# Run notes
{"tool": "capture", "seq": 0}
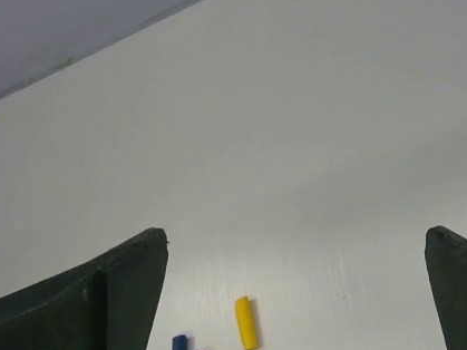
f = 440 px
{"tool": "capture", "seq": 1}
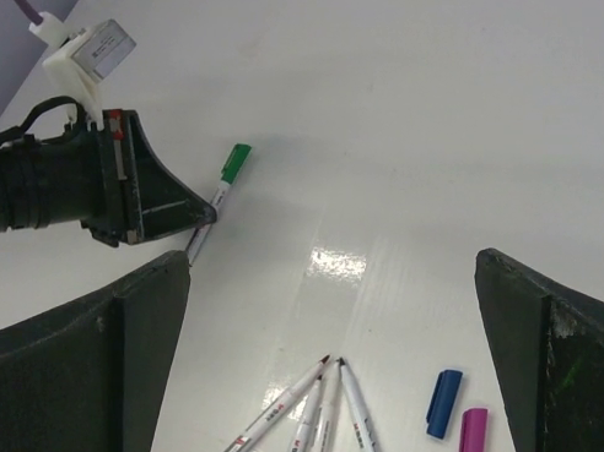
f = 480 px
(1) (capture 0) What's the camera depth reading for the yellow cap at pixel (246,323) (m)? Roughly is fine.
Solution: 0.35 m
